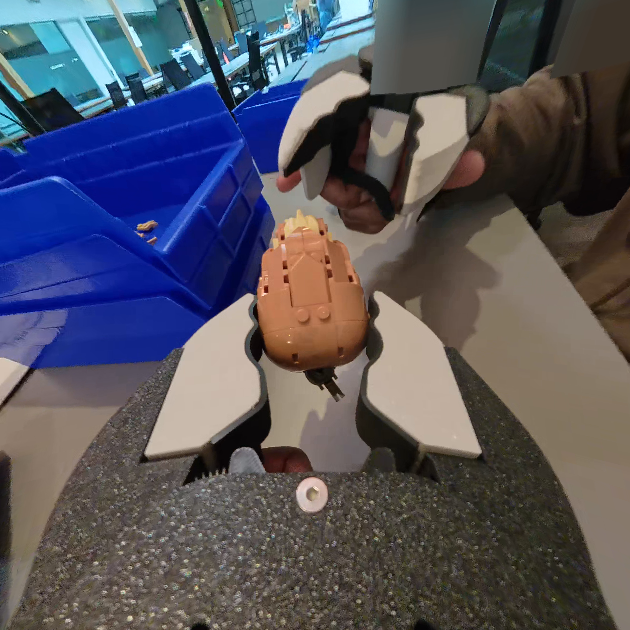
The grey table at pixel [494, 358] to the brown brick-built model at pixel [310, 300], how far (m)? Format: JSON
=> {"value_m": 0.177}
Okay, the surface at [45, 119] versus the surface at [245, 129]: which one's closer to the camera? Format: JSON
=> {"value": "surface at [245, 129]"}
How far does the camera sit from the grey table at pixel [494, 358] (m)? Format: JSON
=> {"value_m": 0.204}
